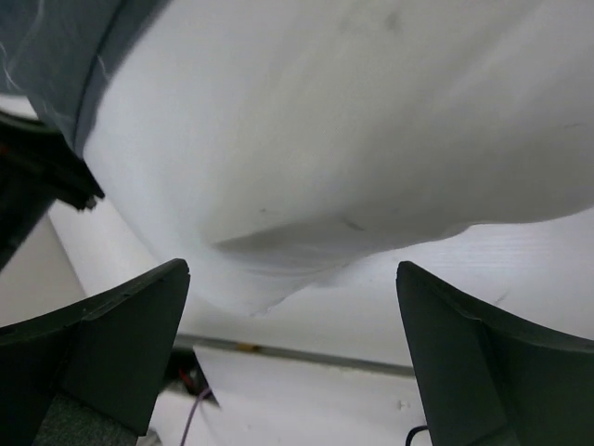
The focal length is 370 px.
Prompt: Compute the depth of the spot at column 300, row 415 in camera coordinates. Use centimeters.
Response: The spot at column 300, row 415 sits about 50.3 centimeters away.

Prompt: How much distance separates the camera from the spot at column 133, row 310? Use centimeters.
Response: It's 10.2 centimeters away.

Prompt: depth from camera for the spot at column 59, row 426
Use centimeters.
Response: Somewhere near 7.4 centimeters.

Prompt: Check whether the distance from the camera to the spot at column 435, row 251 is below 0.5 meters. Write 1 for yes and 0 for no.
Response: 1

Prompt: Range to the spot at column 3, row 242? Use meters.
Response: The spot at column 3, row 242 sits about 0.300 meters away.

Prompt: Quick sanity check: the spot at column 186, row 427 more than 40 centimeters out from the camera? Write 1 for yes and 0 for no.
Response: 1

